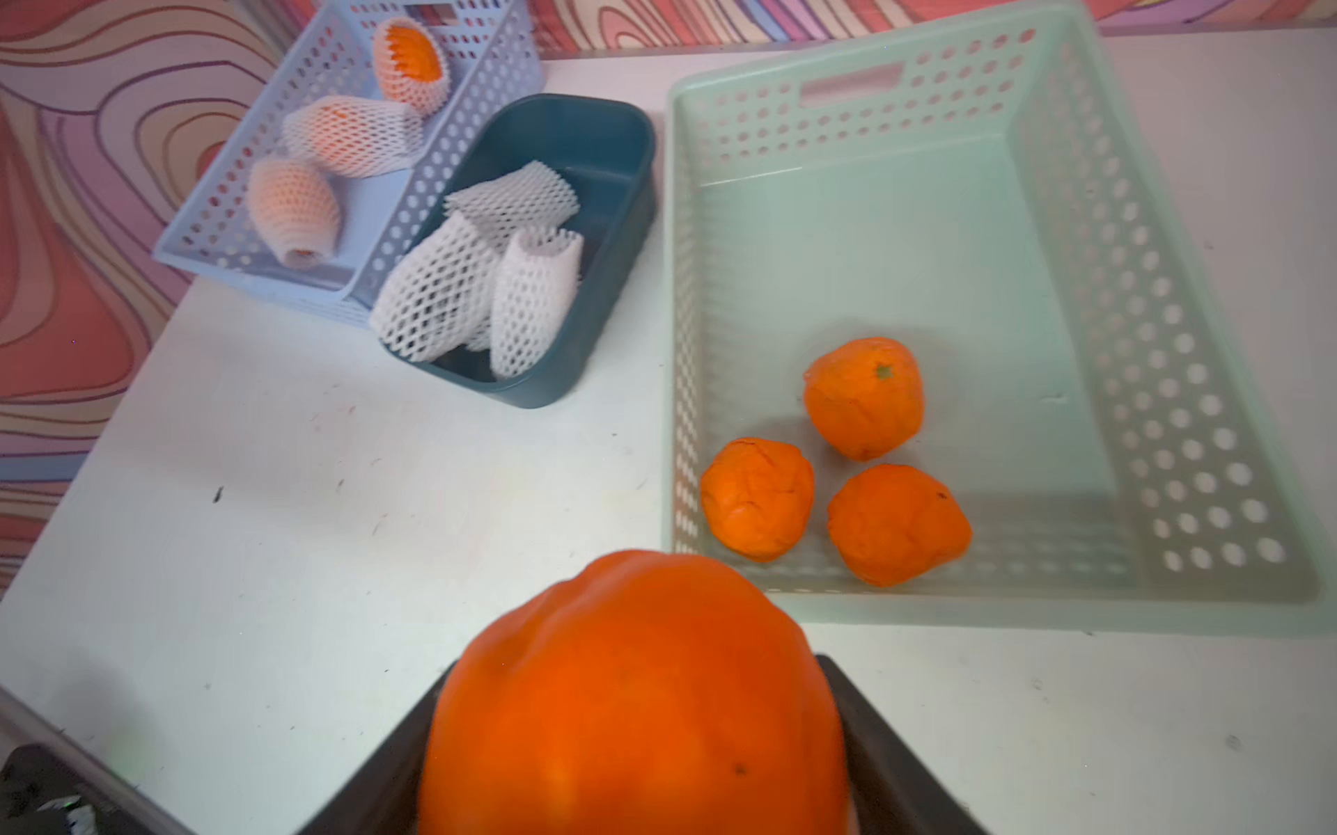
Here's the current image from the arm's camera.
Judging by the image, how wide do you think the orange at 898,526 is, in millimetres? Maybe 62 millimetres.
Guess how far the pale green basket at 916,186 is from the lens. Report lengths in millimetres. Roughly 359 millimetres.
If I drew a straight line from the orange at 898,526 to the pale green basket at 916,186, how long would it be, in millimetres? About 262 millimetres.
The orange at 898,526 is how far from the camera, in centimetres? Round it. That's 24 centimetres.
